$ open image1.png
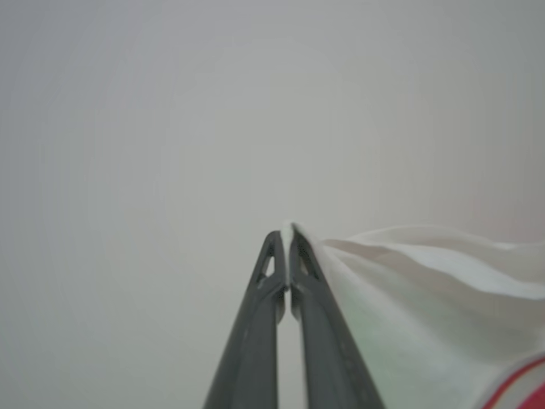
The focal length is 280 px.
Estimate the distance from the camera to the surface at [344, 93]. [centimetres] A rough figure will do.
Roughly 40 cm from the viewpoint.
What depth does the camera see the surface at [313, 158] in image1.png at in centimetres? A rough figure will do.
Maybe 41 cm.
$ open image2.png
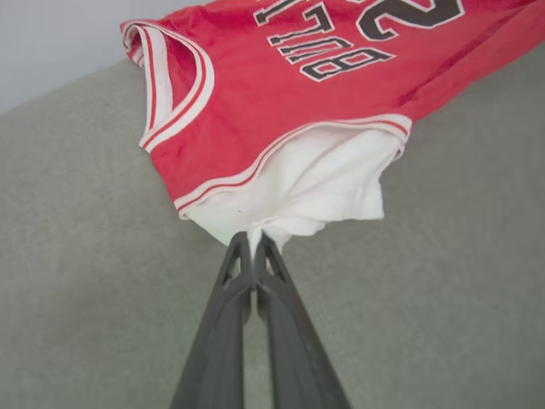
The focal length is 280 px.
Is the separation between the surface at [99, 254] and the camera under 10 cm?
No
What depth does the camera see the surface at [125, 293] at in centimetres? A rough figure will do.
Depth: 19 cm.
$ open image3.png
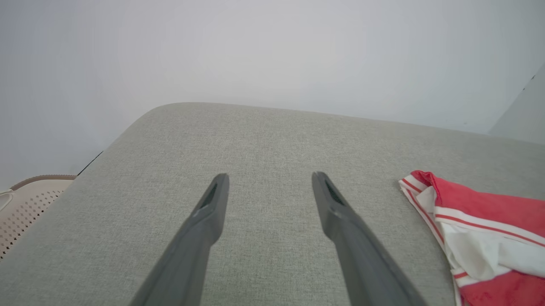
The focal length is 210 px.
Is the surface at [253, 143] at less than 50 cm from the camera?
Yes
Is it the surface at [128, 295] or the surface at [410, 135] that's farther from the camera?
The farther one is the surface at [410, 135].
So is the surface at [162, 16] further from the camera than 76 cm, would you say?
No
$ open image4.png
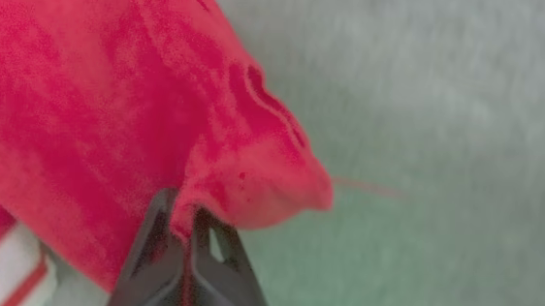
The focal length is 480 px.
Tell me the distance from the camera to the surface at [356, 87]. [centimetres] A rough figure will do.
It's 13 cm away.
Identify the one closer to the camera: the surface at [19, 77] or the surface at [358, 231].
the surface at [19, 77]
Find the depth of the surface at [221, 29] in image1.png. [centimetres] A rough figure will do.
Its depth is about 40 cm.
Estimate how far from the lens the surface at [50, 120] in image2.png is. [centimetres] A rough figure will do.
Approximately 26 cm.
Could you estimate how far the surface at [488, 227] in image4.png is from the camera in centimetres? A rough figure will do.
It's about 14 cm away.
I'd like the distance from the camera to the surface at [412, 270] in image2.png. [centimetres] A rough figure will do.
The camera is 19 cm from the surface at [412, 270] in image2.png.
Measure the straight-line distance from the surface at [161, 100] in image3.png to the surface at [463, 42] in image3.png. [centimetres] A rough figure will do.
Somewhere around 76 cm.
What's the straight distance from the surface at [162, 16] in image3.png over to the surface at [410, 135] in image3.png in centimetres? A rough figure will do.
Looks like 56 cm.
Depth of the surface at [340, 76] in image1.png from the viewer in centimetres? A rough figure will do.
Roughly 40 cm.
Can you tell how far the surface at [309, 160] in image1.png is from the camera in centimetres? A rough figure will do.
About 41 cm from the camera.
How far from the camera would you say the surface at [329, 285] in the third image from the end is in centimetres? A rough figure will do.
Around 19 cm.
